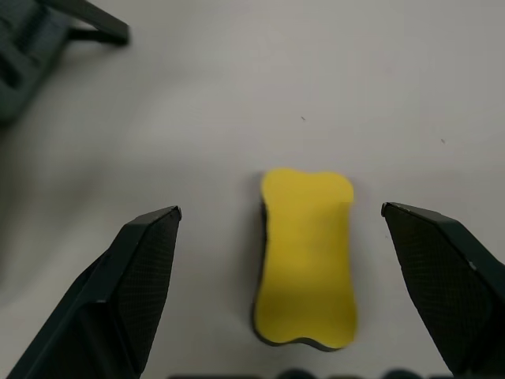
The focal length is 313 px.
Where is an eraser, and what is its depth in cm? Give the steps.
Position in the image: (306, 256)
Edges: (303, 343), (314, 171)
Apparent size = √((314 − 303)² + (343 − 171)²) = 172 px
Actual size ≈ 6.8 cm
Distance = focal length × actual size ÷ apparent size = 313 × 6.8 ÷ 172 = 12.4 cm
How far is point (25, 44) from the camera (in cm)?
16.0
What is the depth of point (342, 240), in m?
0.123
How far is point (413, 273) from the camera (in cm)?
8.6
